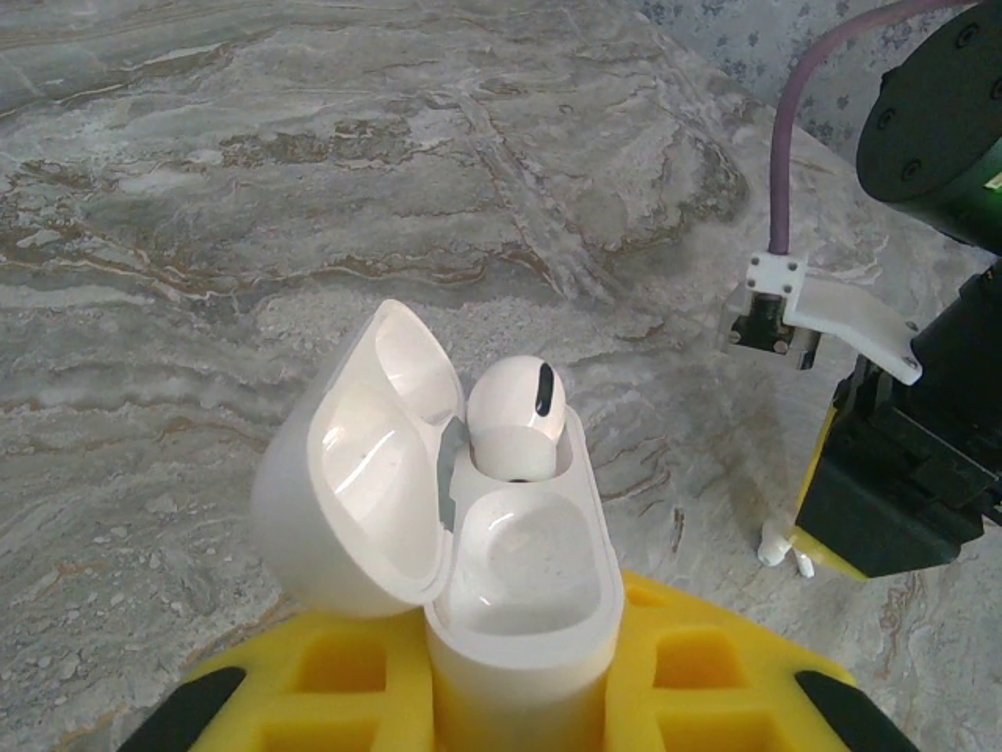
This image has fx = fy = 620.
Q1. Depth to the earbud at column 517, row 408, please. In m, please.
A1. around 0.081 m

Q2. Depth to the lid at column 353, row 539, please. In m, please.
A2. around 0.059 m

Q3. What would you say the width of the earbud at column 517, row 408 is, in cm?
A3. around 1.3 cm

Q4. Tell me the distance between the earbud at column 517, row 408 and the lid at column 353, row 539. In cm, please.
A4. around 3.0 cm

